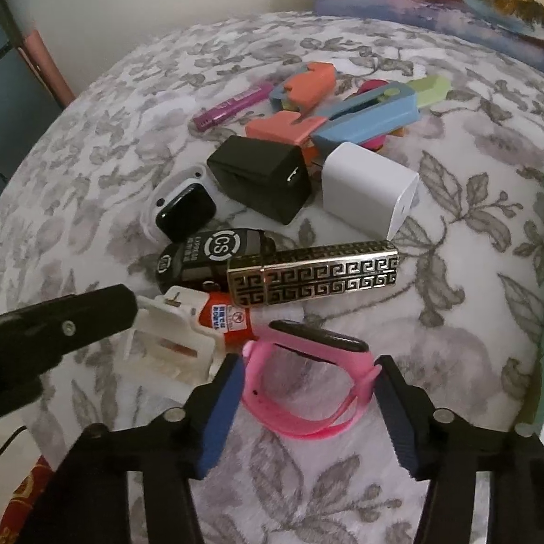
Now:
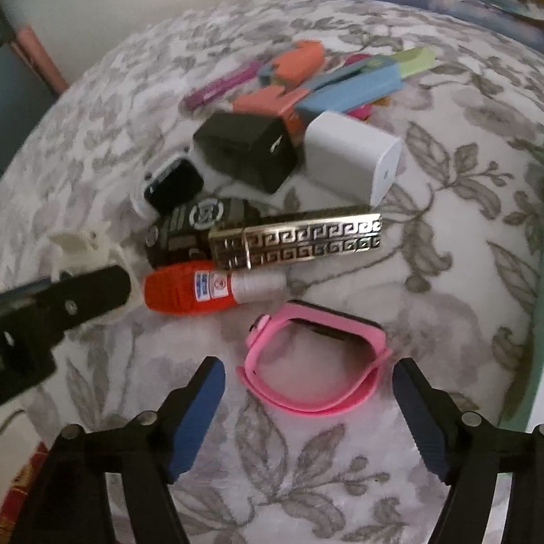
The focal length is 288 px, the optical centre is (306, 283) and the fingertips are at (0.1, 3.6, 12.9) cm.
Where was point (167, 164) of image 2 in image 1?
[180, 189]
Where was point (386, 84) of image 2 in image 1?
[404, 115]
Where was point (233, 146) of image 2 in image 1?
[250, 176]
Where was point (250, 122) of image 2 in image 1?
[266, 150]
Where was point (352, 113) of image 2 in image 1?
[368, 143]
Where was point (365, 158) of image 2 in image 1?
[383, 193]
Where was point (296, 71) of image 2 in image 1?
[308, 95]
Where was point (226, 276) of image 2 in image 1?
[244, 311]
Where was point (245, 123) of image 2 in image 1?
[261, 152]
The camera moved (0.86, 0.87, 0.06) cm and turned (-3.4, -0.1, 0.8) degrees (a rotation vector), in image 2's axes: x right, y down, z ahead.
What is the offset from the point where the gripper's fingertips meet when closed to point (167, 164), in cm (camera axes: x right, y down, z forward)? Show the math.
Same point in image 1: (180, 189)
Lens distortion: too large to triangulate
Estimated depth ≈ 14.7 cm
Right of the camera ≈ -8.3 cm
Down from the camera ≈ -7.2 cm
Offset = (right, down, depth) − fingertips = (-8.3, -7.2, 14.7) − (0.1, 3.6, 12.9) = (-8.4, -10.8, 1.8) cm
Between the fingers? no
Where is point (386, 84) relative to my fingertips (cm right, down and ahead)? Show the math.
Same point in image 1: (404, 115)
Lens distortion: large, but it has little effect on this depth
Corrected for the turn = (404, 115) rotated by (3.4, 0.1, -0.8) degrees = (406, 90)
Parallax in x = 406 − 386 = 20 px
Pixels from centre = 406 − 306 = 100 px
Depth = (focal length × move right − pixels from centre × move ahead) ÷ parallax = (288 × 0.86 − 100 × 0.06) ÷ 20 = (247.68 − 6) ÷ 20 = 241.68 ÷ 20 = 12.1 cm
Right of the camera ≈ 4.3 cm
Down from the camera ≈ -10.6 cm
Offset = (right, down, depth) − fingertips = (4.3, -10.6, 12.1) − (0.1, 3.6, 12.9) = (4.2, -14.2, -0.8) cm
Between the fingers? no
